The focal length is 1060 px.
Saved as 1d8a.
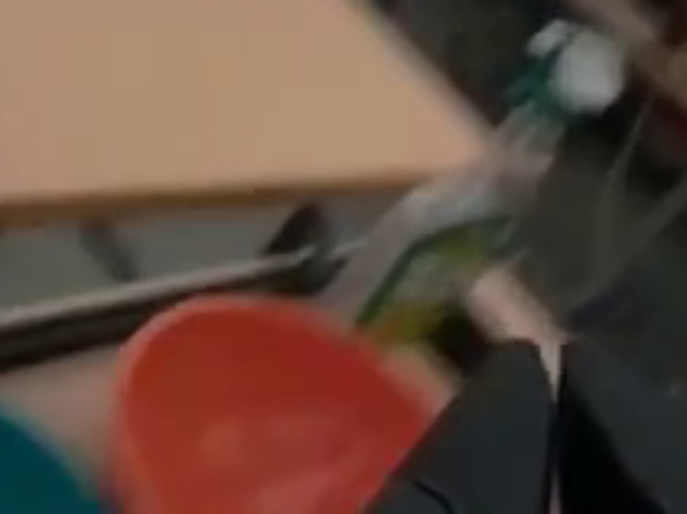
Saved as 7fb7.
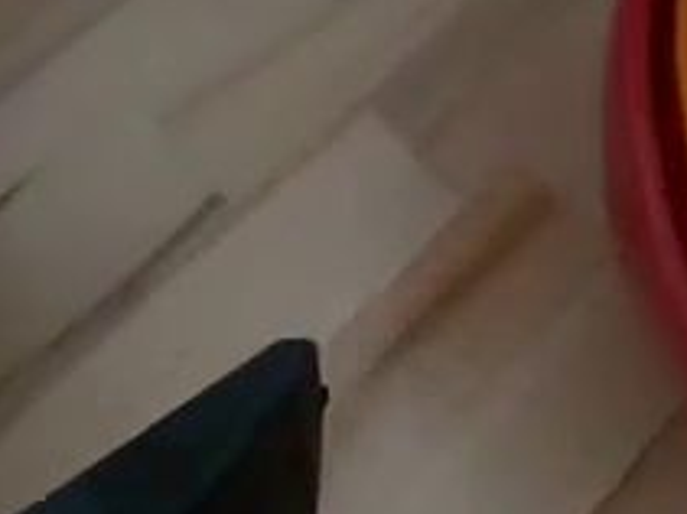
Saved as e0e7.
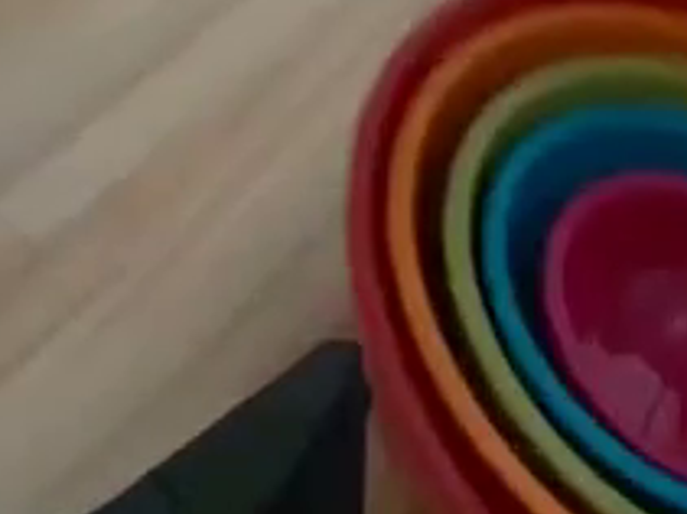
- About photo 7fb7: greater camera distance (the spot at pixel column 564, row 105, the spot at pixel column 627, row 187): The spot at pixel column 564, row 105.
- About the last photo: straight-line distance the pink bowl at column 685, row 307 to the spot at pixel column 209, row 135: 18.5cm.
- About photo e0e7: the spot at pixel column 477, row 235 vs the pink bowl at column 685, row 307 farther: The pink bowl at column 685, row 307.
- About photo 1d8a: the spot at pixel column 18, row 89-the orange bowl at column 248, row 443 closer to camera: The orange bowl at column 248, row 443.
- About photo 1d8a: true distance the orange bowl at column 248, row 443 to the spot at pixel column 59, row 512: 13.5cm.
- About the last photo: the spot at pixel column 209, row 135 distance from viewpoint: 40.2cm.
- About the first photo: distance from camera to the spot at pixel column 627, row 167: 358.5cm.
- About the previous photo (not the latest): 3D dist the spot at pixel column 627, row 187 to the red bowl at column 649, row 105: 2.1cm.
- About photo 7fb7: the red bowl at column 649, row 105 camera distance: 24.0cm.
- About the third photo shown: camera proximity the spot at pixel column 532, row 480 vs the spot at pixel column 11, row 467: The spot at pixel column 532, row 480.
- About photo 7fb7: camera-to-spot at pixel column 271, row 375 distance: 9.7cm.
